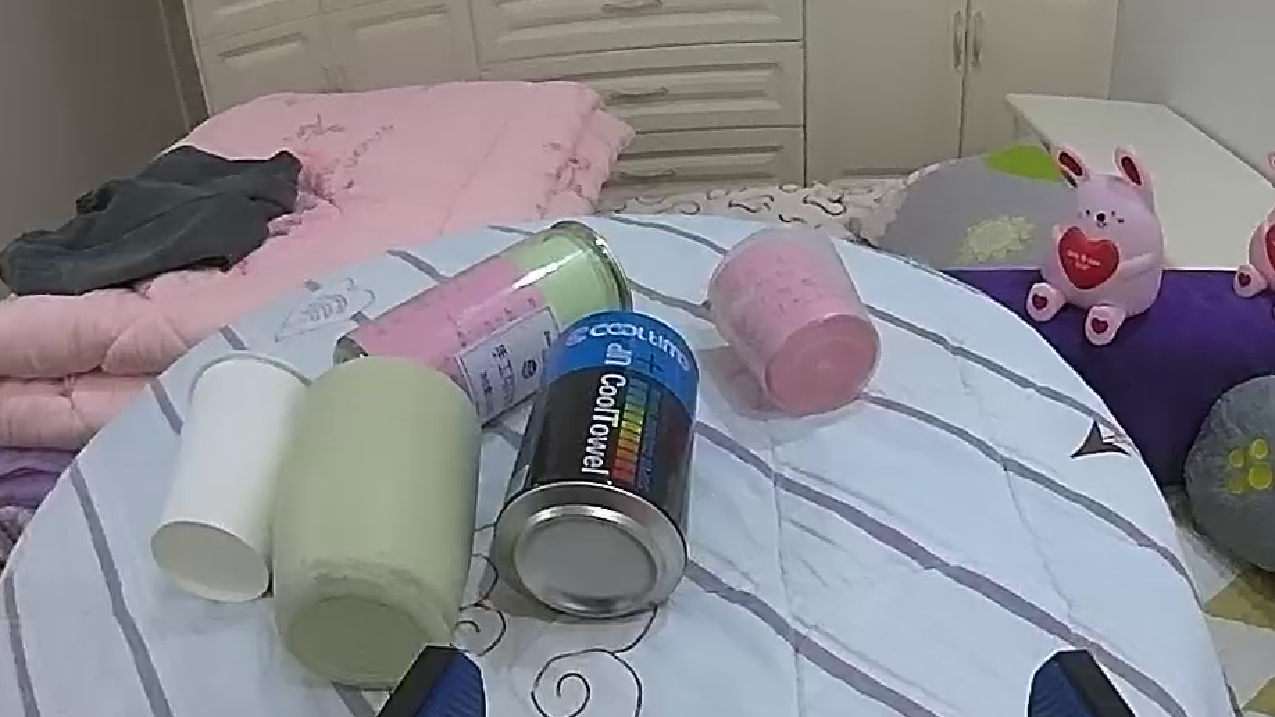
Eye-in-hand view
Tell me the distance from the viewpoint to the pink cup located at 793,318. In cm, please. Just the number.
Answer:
35.6
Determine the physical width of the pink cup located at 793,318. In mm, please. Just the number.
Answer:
60
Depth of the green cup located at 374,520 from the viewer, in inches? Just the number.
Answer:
9.9
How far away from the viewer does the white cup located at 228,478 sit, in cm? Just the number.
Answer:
28.4
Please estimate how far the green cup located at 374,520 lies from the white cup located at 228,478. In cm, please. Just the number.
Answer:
8.8
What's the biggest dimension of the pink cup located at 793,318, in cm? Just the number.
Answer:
8.9
